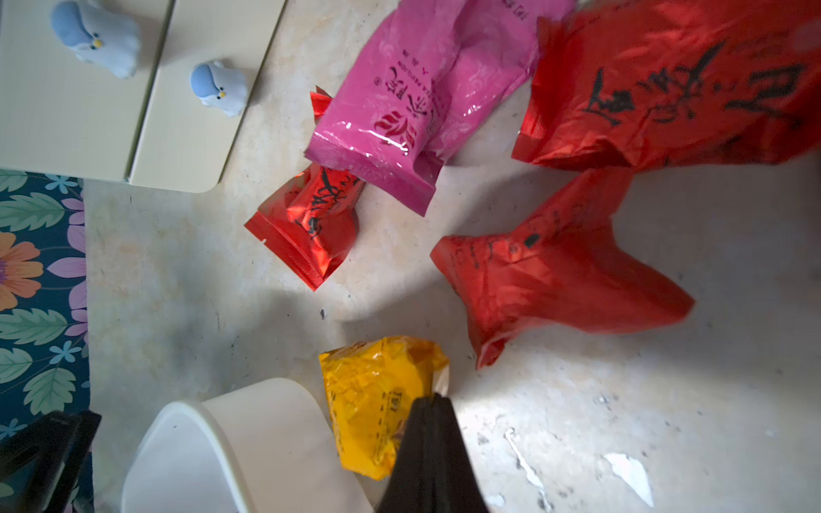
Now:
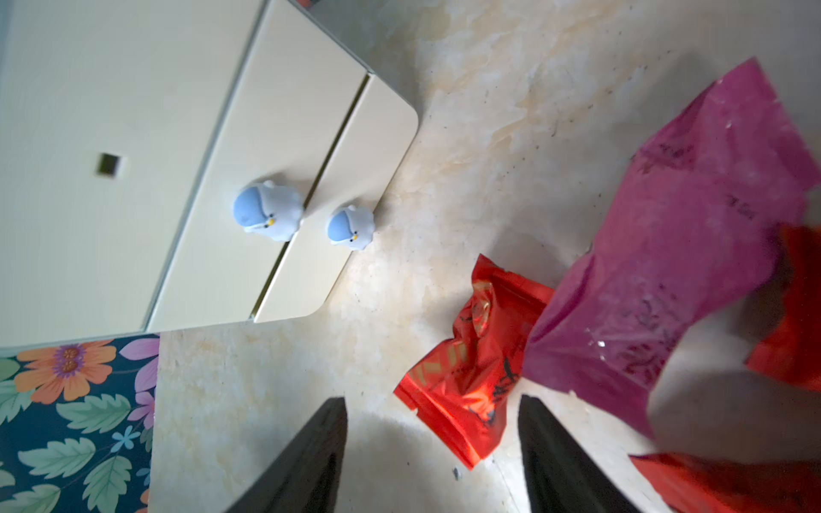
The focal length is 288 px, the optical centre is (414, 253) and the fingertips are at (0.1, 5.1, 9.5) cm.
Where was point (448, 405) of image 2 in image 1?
[285, 226]
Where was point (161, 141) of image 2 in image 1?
out of view
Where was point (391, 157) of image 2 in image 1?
[263, 16]
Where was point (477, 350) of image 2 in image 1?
[311, 176]
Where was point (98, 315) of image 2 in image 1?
out of view
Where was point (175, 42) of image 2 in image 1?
out of view
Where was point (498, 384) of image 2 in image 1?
[316, 194]
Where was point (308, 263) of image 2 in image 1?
[181, 126]
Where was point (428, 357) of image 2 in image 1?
[276, 192]
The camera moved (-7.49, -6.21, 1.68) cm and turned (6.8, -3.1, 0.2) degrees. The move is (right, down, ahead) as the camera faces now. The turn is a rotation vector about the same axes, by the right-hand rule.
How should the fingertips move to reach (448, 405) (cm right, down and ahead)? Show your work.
Match in image 1: (285, 226)
Lens distortion: small
Without the rotation = (285, 226) rotated by (-6.8, 3.1, -0.2) degrees = (304, 261)
Shift in x = 304 - 448 = -144 px
Pixels from centre = 304 - 414 = -110 px
Depth = (focal length × move right - pixels from centre × move ahead) / shift = (288 × (-7.49) - (-110) × 1.68) / (-144) = (-2157.12 - (-184.8)) / (-144) = -1972.32 / (-144) = 13.7 cm
Right of the camera ≈ 1.6 cm
Down from the camera ≈ 6.8 cm
From the fingertips = (right, down, depth) - fingertips = (1.6, 6.8, 13.7) - (0.1, 5.1, 9.5) = (1.5, 1.7, 4.2) cm
Between the fingers? no
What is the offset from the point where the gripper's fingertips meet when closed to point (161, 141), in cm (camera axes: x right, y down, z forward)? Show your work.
Match in image 1: out of view, so can't triangulate
Depth by eye ≈ 10.4 cm
Right of the camera ≈ -9.2 cm
Down from the camera ≈ -3.8 cm
From the fingertips = (right, down, depth) - fingertips = (-9.2, -3.8, 10.4) - (0.1, 5.1, 9.5) = (-9.3, -8.9, 0.9) cm
Between the fingers? no
